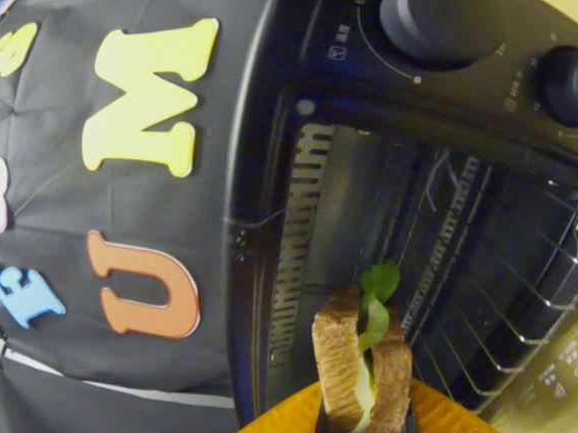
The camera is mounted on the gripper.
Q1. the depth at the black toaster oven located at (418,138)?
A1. 10.4 cm

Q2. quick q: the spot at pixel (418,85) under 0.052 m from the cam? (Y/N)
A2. N

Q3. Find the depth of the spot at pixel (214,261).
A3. 66.7 cm

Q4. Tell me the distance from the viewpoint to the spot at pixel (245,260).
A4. 12.4 cm

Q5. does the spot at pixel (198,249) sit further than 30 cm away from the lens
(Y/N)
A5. Y

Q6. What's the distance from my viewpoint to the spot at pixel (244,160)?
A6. 10.6 cm

